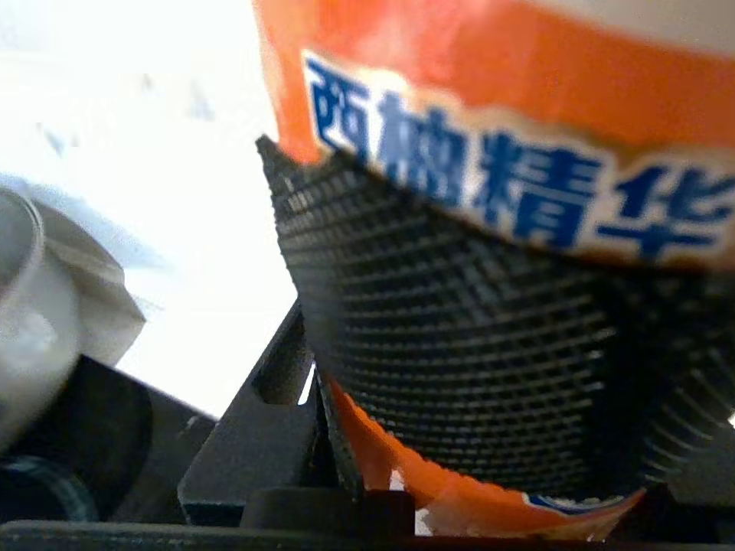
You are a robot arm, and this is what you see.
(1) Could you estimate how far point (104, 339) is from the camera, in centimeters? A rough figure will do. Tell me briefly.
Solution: Maybe 47 centimetres.
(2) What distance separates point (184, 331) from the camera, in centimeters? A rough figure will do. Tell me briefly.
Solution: Roughly 47 centimetres.
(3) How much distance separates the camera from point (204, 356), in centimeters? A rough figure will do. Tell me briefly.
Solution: It's about 45 centimetres away.
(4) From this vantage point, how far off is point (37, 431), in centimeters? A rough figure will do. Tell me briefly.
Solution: 41 centimetres.
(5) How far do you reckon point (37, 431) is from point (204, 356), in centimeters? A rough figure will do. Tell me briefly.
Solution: It's about 13 centimetres.
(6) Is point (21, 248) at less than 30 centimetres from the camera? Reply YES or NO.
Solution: NO
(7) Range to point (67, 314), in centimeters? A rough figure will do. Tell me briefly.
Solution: 41 centimetres, roughly.
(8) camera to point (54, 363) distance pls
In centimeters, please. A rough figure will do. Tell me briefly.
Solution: 39 centimetres from the camera.
